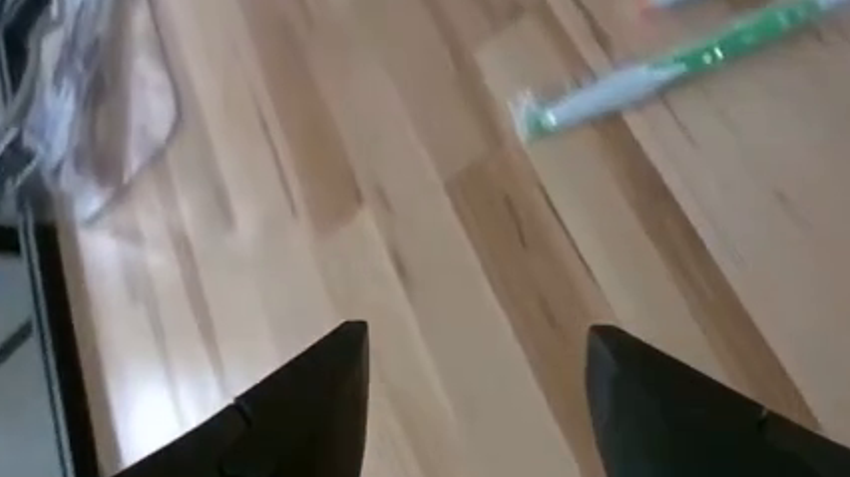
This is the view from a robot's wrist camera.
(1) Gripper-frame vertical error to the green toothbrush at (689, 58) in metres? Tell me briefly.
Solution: Target offset 0.040 metres up.
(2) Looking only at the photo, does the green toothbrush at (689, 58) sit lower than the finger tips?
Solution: No.
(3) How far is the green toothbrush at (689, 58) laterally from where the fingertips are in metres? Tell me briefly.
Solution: I'd say 0.097 metres to the right.
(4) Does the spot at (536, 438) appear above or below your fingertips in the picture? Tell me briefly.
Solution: In the picture, the spot at (536, 438) is below the fingertips.
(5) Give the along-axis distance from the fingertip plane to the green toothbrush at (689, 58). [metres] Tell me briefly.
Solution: Looks like 0.176 metres.
